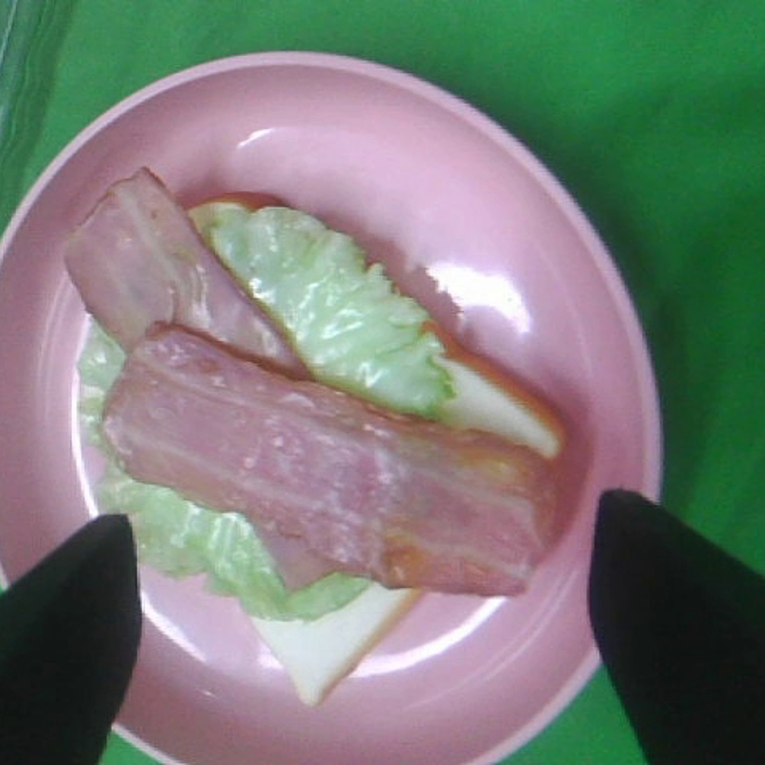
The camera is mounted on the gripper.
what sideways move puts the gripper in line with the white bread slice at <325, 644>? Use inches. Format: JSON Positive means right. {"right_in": -0.2}
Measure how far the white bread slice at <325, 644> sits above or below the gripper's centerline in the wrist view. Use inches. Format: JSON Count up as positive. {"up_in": -3.5}
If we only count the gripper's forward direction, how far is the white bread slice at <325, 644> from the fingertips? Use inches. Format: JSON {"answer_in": 3.4}
